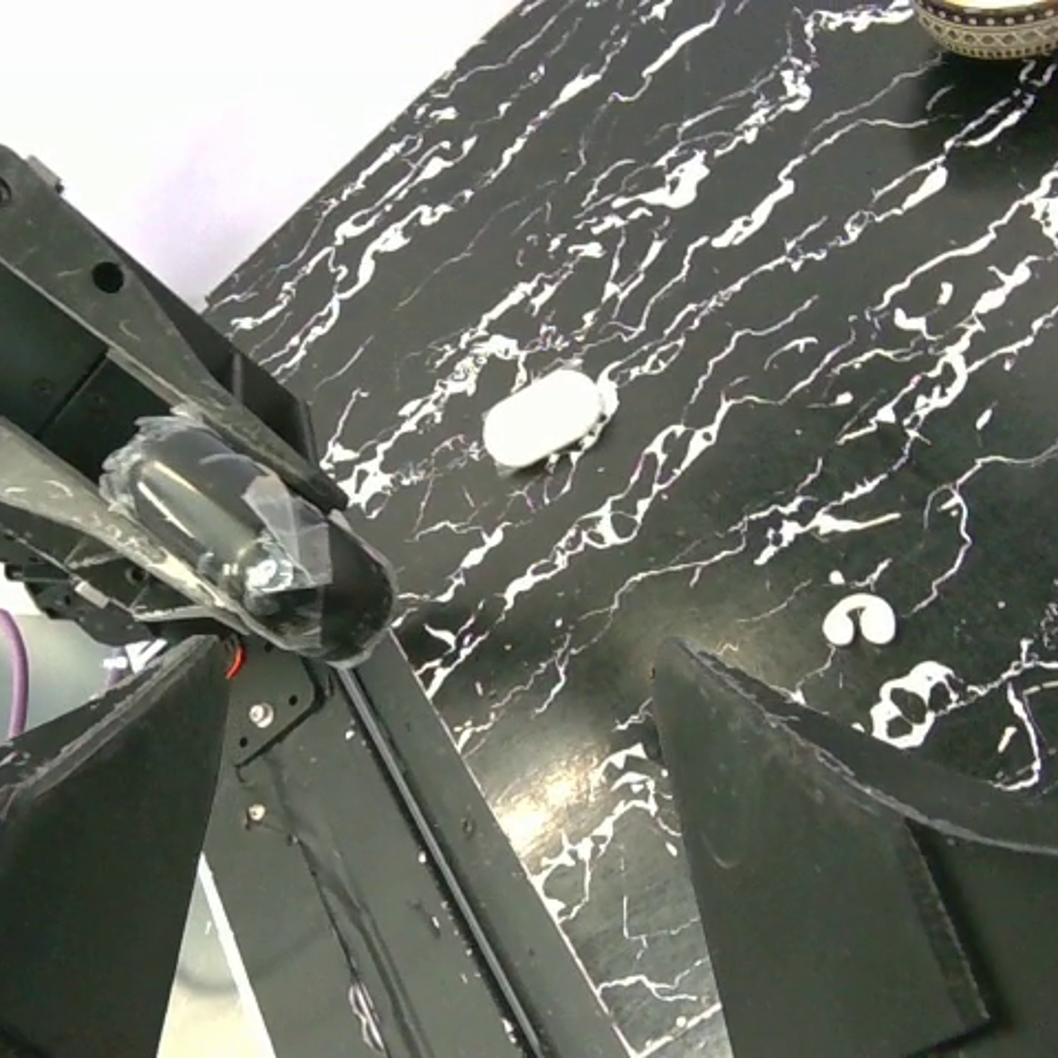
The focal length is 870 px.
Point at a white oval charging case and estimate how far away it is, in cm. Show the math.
Pixel: (545, 419)
Endpoints: (485, 447), (597, 391)
Apparent span = sqrt((597 - 485)**2 + (447 - 391)**2) = 125 px
Physical span ~ 6.8 cm
Depth = focal length * physical span / apparent span = 870 * 6.8 / 125 = 47.3 cm
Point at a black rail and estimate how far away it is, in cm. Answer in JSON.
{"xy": [457, 882], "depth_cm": 42.4}
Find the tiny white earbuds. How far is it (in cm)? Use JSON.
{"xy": [876, 627], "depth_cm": 36.7}
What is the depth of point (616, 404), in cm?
47.2
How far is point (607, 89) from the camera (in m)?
0.556
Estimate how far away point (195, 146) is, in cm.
64.1
